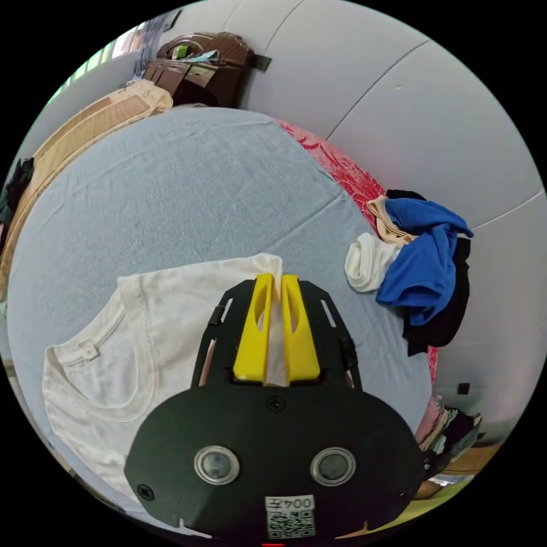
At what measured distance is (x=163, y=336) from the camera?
0.135 metres

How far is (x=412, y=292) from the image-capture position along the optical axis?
8.46 inches

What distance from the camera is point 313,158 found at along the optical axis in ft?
0.996

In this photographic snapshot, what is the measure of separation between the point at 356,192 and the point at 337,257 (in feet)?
0.732

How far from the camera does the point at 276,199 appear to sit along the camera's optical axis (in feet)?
0.769

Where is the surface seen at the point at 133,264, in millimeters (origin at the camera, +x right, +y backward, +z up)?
(-166, -141, 17)

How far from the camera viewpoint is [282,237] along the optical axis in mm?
222

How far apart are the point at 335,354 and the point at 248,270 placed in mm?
138

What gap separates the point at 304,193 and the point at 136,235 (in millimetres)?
269

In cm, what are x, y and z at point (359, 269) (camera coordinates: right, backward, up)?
(13.1, -23.3, 1.5)

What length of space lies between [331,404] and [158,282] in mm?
180

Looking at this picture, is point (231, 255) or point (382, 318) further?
point (382, 318)

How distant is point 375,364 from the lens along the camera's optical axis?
9.45 inches

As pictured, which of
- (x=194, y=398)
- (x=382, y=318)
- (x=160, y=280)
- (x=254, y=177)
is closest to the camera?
(x=194, y=398)

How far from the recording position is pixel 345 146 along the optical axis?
438 millimetres

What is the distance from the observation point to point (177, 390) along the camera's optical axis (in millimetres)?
127

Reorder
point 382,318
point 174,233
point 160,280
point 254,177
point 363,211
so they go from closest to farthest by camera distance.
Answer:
point 160,280, point 174,233, point 254,177, point 382,318, point 363,211

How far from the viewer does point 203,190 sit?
193mm

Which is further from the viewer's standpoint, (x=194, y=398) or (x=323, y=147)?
(x=323, y=147)

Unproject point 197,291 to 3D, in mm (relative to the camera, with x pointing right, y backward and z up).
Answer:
(-84, -157, -14)

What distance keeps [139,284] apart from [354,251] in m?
0.307

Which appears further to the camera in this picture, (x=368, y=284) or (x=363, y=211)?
(x=363, y=211)

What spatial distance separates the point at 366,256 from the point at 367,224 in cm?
12.6
